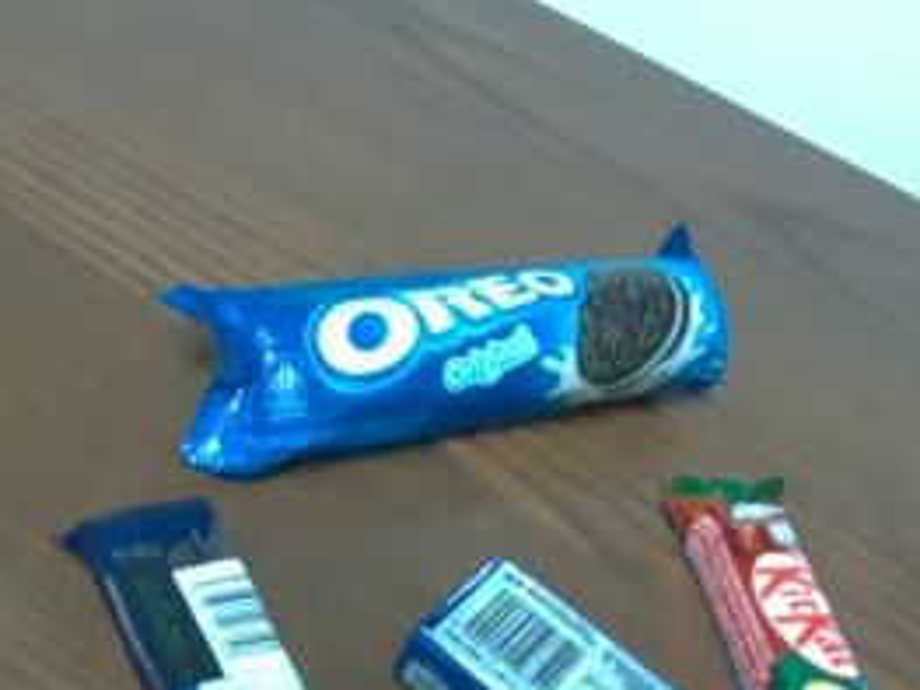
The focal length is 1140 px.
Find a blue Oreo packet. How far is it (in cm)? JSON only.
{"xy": [390, 359], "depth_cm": 29.9}
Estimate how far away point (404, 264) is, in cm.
39.2
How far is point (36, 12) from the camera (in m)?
0.43
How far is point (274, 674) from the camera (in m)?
0.24
